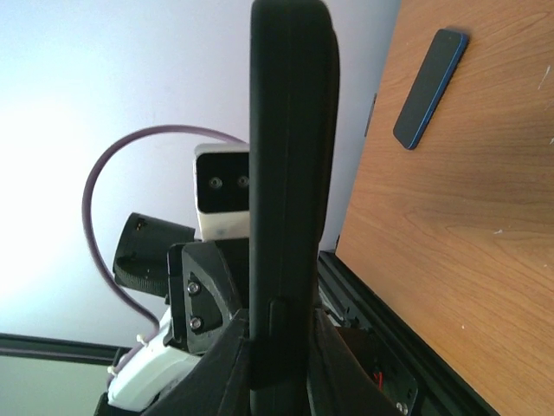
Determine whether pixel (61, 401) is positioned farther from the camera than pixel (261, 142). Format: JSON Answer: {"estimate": true}
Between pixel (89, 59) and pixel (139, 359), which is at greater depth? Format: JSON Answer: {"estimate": "pixel (89, 59)"}
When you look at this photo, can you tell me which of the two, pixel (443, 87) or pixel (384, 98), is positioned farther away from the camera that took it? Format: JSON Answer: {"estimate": "pixel (384, 98)"}
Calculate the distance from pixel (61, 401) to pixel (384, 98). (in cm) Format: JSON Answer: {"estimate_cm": 95.9}
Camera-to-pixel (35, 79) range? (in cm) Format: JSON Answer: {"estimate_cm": 58.3}
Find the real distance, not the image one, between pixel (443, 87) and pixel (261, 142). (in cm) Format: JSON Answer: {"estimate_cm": 42.0}
